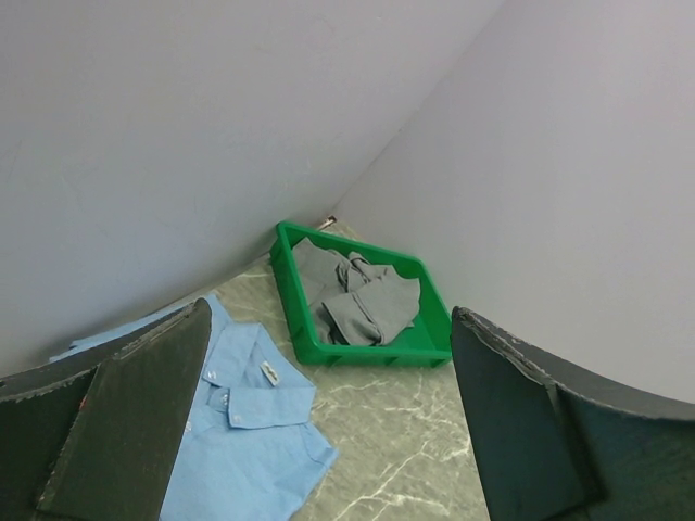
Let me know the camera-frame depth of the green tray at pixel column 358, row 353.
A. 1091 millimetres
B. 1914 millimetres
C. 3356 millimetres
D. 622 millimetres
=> D.
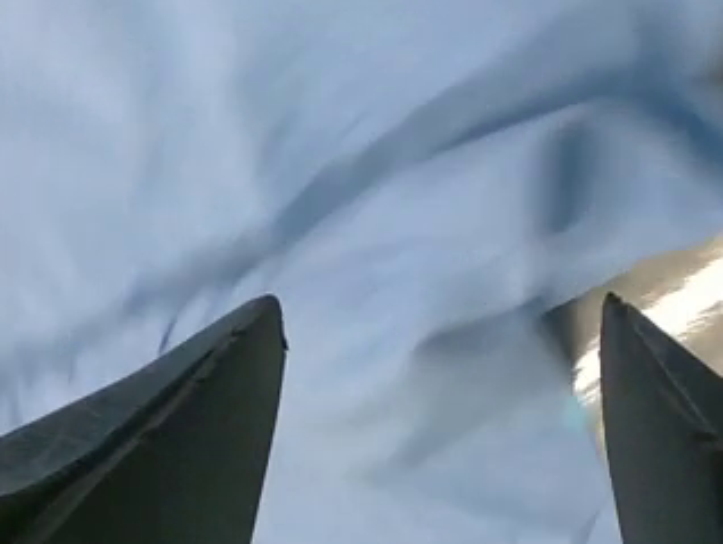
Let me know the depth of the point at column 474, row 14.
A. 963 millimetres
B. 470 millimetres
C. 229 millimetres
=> C.
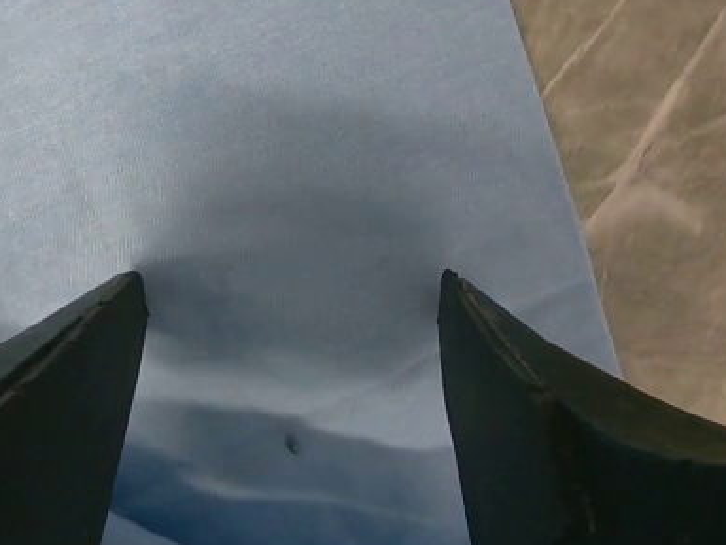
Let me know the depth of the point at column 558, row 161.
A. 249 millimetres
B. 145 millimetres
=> B.
